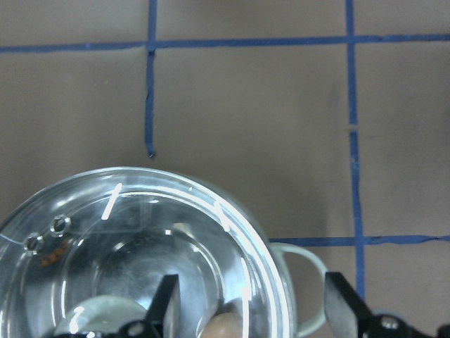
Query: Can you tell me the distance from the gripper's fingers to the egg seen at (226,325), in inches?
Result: About 6.5 inches from the egg seen at (226,325).
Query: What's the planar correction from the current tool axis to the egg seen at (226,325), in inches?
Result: Move 0.5 inches left and 4.0 inches down.
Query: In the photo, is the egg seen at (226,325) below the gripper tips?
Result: Yes.
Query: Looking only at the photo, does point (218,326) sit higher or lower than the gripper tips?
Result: In the photo, point (218,326) appears lower than the gripper tips.
